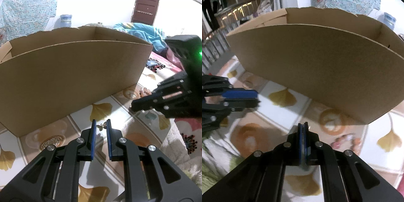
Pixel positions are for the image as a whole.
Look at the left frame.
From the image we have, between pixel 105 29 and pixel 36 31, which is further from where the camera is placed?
pixel 36 31

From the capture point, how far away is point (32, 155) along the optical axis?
9.2cm

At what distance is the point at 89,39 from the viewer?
11.08 inches

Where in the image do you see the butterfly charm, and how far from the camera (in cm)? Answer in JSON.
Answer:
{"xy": [102, 126], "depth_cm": 14.8}

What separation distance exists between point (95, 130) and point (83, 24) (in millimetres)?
2341

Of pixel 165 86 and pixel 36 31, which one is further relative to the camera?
pixel 36 31

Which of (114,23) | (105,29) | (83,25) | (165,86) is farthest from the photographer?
(114,23)

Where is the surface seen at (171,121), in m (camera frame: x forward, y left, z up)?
(0.174, -0.163, -0.049)

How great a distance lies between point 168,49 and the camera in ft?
1.516

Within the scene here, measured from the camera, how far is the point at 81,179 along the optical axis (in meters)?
0.088

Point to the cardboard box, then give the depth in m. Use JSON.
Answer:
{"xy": [63, 80], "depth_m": 0.097}

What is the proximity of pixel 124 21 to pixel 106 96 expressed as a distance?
3171 mm

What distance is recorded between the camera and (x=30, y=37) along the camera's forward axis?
0.507 ft

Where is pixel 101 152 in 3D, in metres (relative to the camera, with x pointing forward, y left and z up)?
(0.118, 0.000, -0.072)

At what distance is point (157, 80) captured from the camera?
9.85 inches

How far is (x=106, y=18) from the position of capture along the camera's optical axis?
1790 mm

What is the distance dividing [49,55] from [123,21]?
10.535 ft

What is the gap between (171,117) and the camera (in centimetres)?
10.7

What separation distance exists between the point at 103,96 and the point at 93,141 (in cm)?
11.0
